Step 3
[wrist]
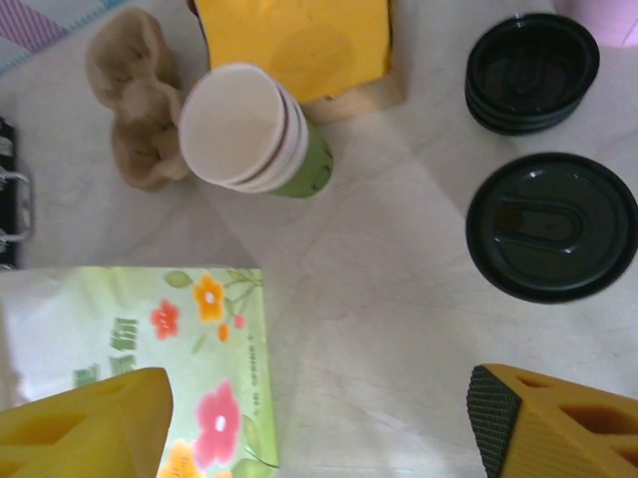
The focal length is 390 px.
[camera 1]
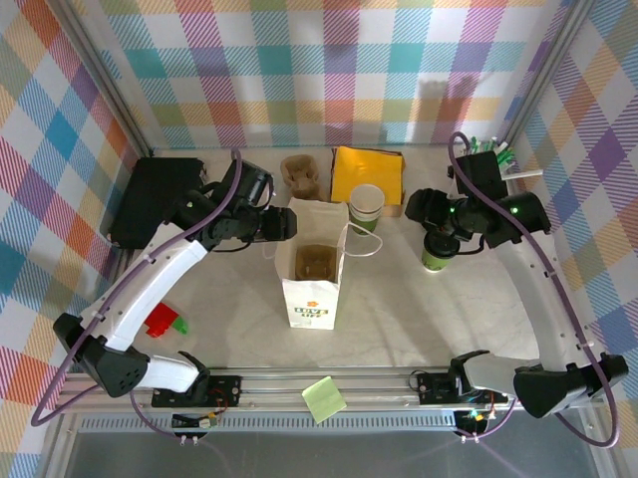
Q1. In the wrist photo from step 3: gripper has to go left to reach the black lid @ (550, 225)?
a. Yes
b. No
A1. b.

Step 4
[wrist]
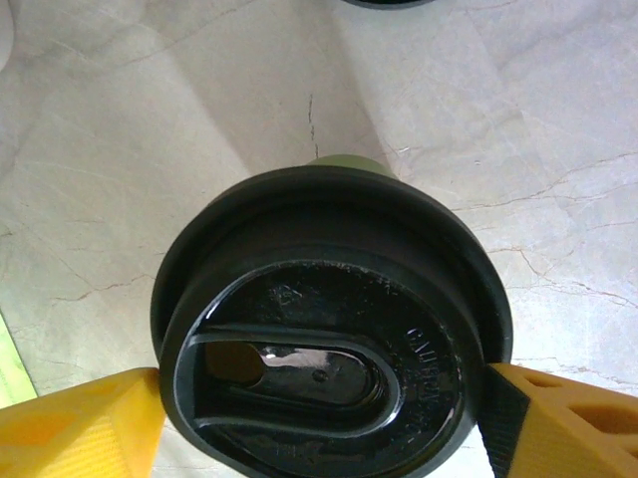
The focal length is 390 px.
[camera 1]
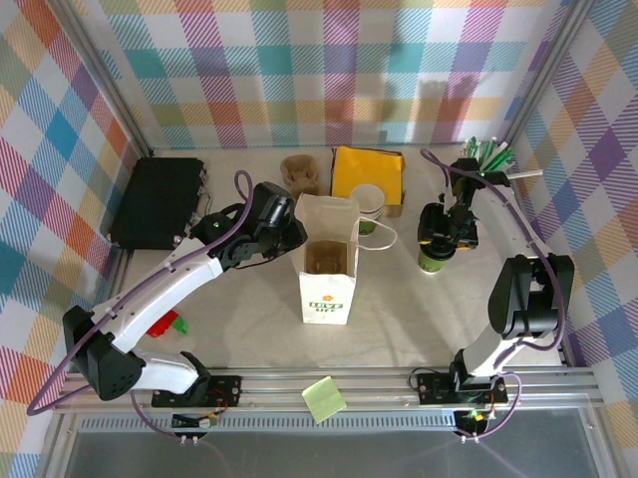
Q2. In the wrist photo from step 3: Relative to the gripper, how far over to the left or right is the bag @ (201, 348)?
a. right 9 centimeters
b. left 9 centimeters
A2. b.

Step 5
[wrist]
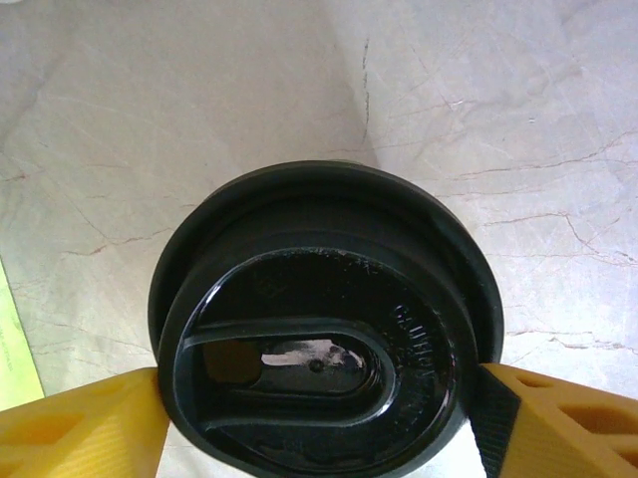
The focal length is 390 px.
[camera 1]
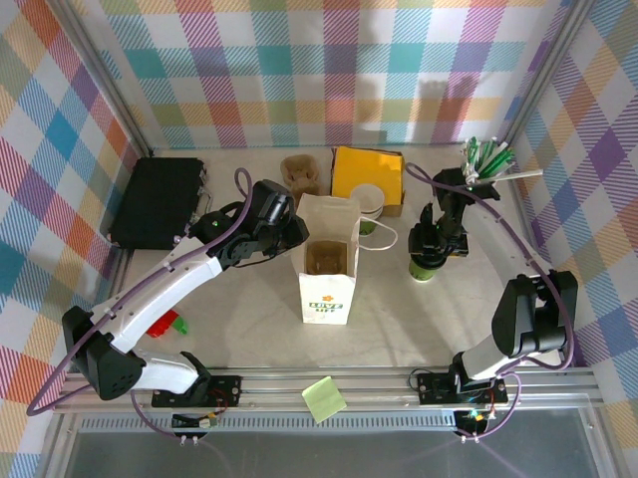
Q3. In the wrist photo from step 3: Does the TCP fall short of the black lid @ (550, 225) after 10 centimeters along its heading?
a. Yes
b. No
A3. a.

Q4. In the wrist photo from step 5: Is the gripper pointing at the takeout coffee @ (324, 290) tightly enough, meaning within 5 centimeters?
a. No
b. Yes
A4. b.

